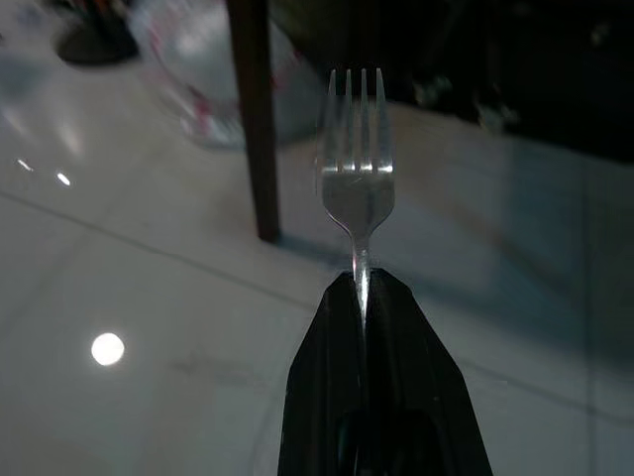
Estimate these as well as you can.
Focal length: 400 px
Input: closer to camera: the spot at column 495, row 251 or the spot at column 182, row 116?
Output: the spot at column 495, row 251
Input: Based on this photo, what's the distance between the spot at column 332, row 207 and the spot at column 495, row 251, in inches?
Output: 36.0 inches
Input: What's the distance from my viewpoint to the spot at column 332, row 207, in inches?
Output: 5.0 inches
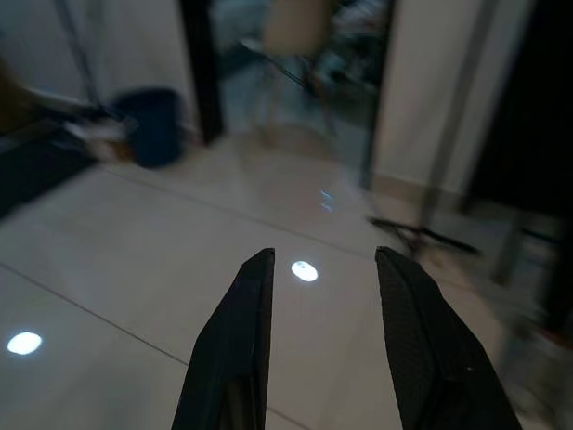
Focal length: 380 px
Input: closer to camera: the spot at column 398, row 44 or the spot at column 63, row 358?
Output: the spot at column 63, row 358
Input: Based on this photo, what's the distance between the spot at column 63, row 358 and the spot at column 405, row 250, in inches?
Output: 39.0 inches
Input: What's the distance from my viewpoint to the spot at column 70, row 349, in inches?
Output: 37.1 inches
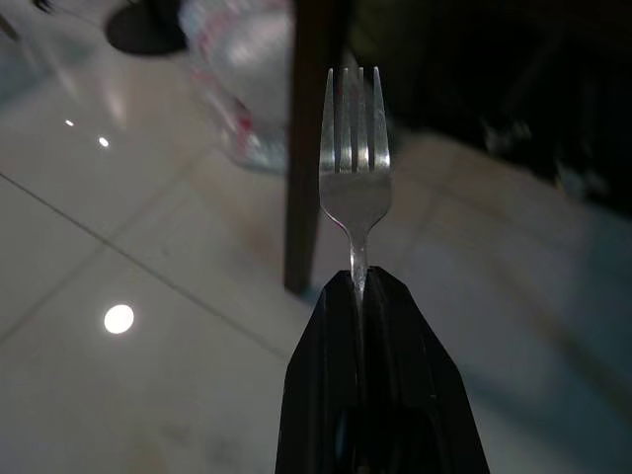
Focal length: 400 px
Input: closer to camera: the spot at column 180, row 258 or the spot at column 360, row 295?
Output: the spot at column 360, row 295
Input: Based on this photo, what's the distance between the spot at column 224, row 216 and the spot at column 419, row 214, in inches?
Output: 17.4 inches
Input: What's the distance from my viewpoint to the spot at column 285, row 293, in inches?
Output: 32.1 inches
